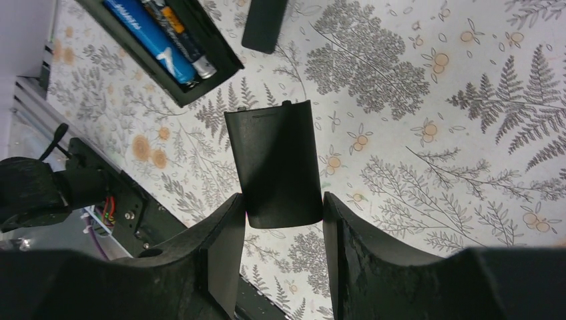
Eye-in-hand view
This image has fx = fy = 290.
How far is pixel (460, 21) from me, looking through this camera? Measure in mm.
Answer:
It's 235mm away.
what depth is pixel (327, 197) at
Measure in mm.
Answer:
137mm or so.
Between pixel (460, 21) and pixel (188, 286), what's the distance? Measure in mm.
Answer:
They're about 279mm apart.
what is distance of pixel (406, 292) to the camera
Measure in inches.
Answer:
2.0in, roughly.
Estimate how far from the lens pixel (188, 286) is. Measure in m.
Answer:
Close to 0.064m.
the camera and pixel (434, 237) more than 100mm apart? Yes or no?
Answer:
Yes.
